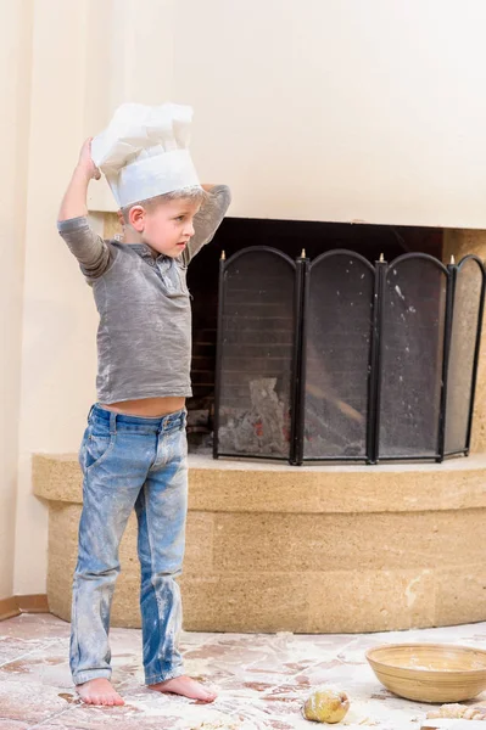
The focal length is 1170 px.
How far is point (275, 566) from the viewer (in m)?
3.15

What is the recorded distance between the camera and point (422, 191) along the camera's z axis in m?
3.35

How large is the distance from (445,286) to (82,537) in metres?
1.44

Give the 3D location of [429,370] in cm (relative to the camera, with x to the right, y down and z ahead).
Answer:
(55, 2, 343)

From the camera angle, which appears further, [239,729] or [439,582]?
[439,582]

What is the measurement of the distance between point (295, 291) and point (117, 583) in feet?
3.09

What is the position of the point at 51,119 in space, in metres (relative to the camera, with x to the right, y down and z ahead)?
(-0.53, -0.68, 3.22)

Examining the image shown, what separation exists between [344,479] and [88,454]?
890 millimetres

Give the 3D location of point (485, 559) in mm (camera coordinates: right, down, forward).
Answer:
(700, 561, 3367)

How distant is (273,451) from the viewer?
10.9 feet

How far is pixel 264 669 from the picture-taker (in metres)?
2.79

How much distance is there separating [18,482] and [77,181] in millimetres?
1140

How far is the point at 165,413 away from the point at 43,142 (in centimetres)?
107

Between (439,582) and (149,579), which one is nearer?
(149,579)

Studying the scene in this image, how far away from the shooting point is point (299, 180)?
329cm

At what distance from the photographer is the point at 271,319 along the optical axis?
3.33m

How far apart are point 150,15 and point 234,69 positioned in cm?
27

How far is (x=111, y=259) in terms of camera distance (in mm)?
2473

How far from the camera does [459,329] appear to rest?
350 centimetres

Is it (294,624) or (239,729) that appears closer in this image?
(239,729)

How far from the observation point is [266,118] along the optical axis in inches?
128
